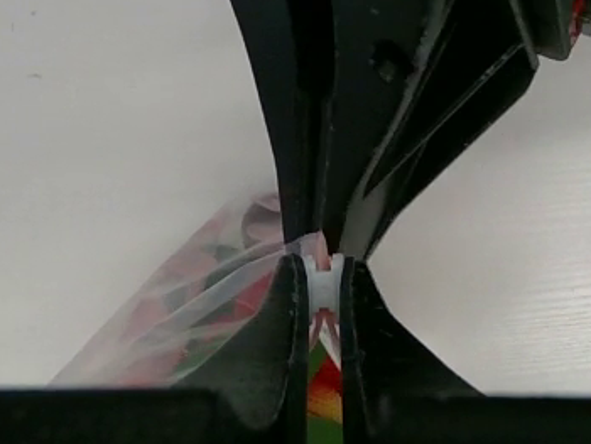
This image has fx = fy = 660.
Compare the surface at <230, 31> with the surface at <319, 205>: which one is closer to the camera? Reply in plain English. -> The surface at <319, 205> is closest.
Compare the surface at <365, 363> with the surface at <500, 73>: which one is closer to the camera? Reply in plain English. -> The surface at <365, 363> is closest.
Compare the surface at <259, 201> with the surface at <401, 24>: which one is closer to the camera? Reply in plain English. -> The surface at <401, 24> is closest.
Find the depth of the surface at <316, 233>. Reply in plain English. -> 15.5 centimeters.
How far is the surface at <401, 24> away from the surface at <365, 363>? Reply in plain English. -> Somewhere around 5.2 centimeters.
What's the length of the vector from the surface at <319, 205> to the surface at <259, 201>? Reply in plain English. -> Around 31.0 centimeters, point to point.
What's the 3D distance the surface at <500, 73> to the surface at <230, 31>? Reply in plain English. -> Roughly 37.4 centimeters in a straight line.
